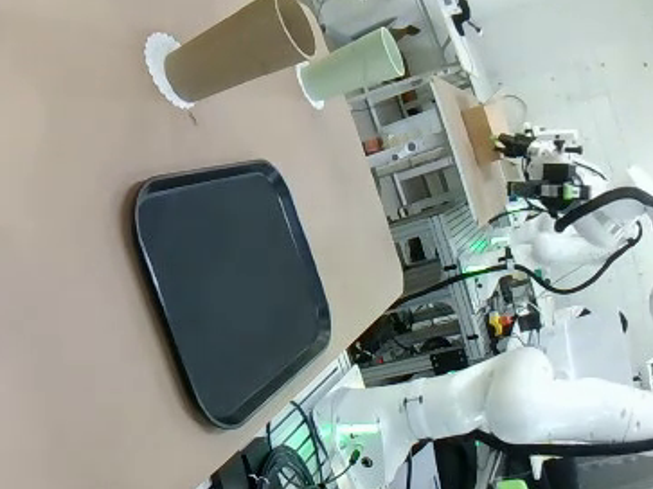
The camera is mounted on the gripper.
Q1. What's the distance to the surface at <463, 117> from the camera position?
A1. 268 centimetres.

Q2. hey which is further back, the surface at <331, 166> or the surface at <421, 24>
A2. The surface at <421, 24>.

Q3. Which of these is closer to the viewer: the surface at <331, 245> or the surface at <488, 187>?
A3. The surface at <331, 245>.

